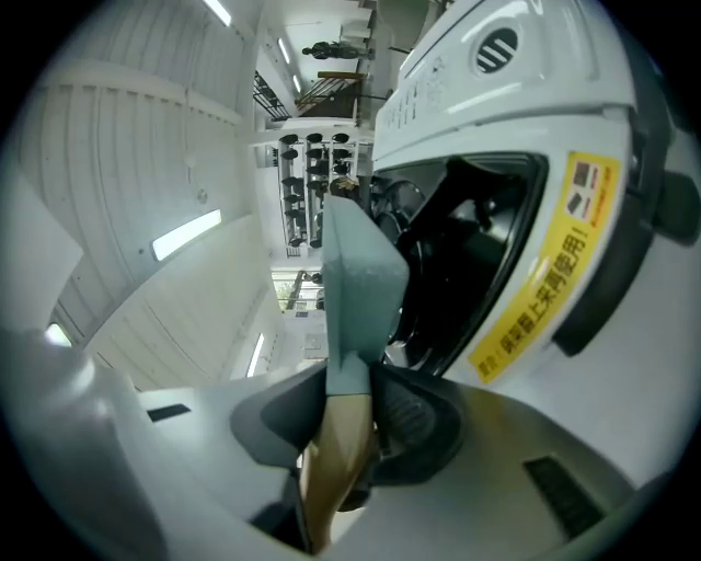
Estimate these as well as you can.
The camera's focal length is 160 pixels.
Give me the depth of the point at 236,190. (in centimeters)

About 260.4 centimeters

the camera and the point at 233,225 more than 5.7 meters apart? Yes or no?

No

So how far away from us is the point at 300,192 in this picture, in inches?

About 102.8 inches

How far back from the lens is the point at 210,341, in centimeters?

About 198.5 centimeters

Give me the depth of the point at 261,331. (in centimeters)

About 357.7 centimeters

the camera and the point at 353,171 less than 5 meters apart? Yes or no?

Yes

